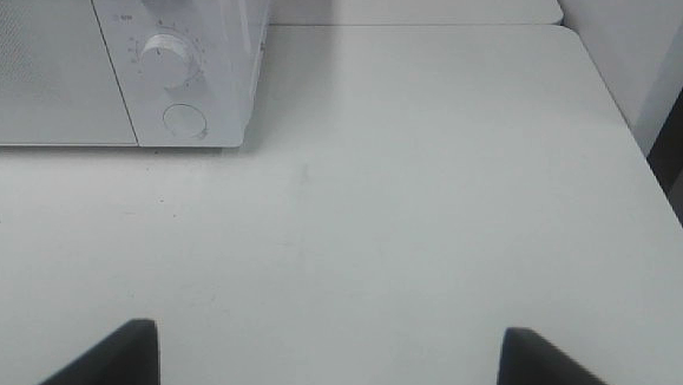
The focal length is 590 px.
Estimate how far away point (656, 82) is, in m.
0.524
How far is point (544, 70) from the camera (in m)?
0.618
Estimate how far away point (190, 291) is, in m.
0.431
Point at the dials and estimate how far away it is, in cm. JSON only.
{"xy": [166, 63], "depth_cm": 43.7}
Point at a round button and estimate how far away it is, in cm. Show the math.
Position in the image: (184, 122)
Opposite edges: (164, 121), (205, 121)
Apparent size = 205 − 164 = 41 px
True size ≈ 3.4 cm
Depth = focal length × true size ÷ apparent size = 590 × 3.4 ÷ 41 = 48.9 cm
